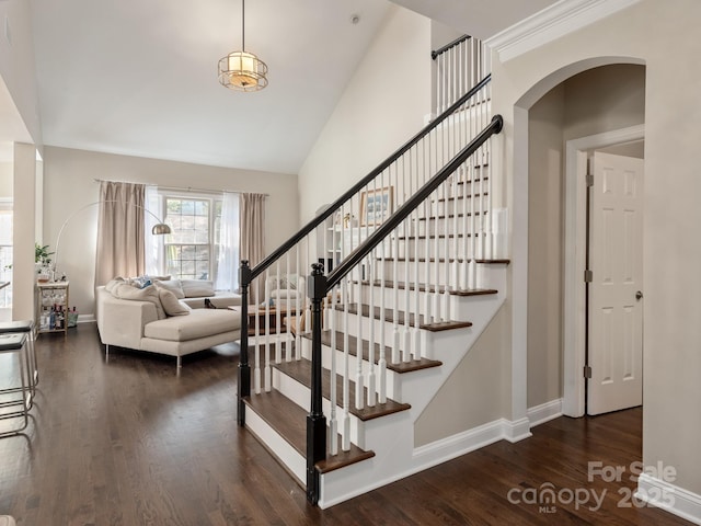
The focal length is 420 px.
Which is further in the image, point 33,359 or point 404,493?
point 33,359

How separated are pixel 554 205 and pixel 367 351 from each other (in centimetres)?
183

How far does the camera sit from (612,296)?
331cm

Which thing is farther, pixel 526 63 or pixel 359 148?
pixel 359 148

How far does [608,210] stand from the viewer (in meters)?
3.27

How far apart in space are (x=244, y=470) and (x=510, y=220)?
2.28 metres

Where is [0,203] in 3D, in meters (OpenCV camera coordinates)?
(-5.66, -0.97, 6.84)

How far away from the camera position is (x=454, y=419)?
102 inches

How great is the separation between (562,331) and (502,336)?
76 cm

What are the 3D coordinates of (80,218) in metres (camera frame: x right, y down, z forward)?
(-4.49, -0.74, 7.04)

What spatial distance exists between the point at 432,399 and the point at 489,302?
757 mm

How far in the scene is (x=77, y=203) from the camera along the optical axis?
23.0 feet

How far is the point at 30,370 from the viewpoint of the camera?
3.50 m

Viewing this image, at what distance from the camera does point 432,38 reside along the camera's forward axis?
5.52 m

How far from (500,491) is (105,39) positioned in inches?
257

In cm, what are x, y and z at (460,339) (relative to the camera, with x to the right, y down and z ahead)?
(68, 47, 263)

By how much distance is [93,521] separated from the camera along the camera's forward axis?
76.9 inches

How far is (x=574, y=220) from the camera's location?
3229mm

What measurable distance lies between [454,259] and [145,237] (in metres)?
6.21

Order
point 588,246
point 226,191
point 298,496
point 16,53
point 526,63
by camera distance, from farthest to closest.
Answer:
1. point 226,191
2. point 16,53
3. point 588,246
4. point 526,63
5. point 298,496

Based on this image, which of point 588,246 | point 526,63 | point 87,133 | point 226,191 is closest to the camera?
point 526,63

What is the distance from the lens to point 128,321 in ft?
15.8

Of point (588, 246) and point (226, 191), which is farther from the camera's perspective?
point (226, 191)
